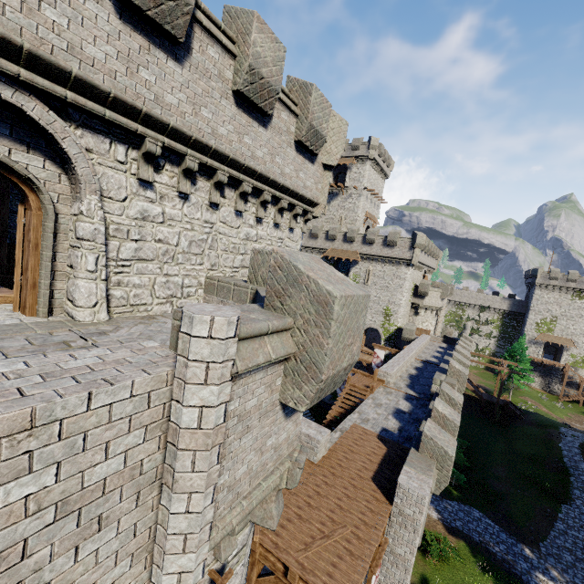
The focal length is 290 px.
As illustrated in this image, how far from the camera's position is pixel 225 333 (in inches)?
117

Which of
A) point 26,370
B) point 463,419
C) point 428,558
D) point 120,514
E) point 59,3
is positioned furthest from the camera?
point 463,419

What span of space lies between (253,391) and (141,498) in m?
1.59

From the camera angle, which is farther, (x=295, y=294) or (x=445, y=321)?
(x=445, y=321)

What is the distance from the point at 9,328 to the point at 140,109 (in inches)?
183

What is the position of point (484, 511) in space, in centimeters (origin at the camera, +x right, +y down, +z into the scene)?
(1585, 1803, 2398)

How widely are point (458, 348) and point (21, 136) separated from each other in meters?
28.9

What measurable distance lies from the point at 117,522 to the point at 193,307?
7.55 feet

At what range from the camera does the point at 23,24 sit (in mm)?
4285

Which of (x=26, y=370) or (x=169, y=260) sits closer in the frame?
(x=26, y=370)

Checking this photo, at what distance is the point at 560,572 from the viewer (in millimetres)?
19625

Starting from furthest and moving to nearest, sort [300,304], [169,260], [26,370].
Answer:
[169,260]
[300,304]
[26,370]

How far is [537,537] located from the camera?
72.4 feet

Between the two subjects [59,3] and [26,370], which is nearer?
[26,370]

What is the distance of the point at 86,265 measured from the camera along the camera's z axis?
566 cm

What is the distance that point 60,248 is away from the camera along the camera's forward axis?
580 cm

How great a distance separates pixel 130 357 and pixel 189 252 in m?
4.98

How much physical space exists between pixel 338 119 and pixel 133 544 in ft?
43.9

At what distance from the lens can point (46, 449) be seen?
2316mm

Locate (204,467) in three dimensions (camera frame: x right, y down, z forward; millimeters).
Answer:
(-931, 1876, 3119)

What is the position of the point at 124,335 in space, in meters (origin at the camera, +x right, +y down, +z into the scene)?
(-3.14, 0.81, 5.47)

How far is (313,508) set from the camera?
31.2ft

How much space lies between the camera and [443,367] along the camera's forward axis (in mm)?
22031
